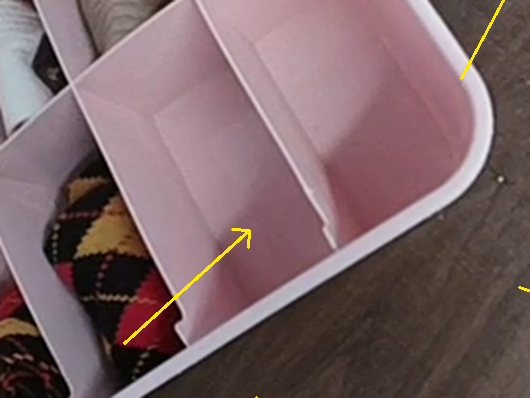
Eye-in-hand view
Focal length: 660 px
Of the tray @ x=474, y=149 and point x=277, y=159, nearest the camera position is the tray @ x=474, y=149.
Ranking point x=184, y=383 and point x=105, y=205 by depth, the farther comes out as point x=184, y=383.
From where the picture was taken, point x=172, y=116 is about 30.4cm away.
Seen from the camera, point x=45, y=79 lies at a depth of 28.9cm.
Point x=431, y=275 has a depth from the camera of 26.5cm.
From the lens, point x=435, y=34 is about 19.0cm away.
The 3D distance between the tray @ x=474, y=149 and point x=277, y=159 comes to 11.7cm.
